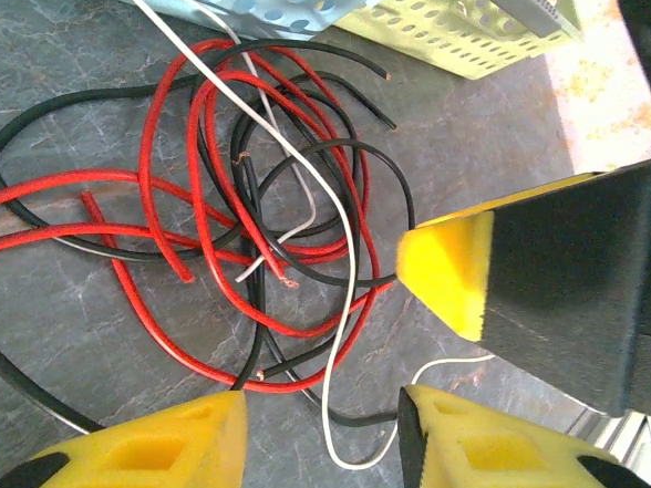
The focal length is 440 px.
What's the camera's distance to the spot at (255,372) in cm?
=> 16.1
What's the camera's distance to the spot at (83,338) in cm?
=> 12.3
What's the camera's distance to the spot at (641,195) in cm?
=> 8.9
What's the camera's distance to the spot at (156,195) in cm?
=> 14.9
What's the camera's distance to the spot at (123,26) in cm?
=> 15.3
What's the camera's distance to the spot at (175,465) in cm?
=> 6.1
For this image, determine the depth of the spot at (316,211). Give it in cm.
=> 20.3
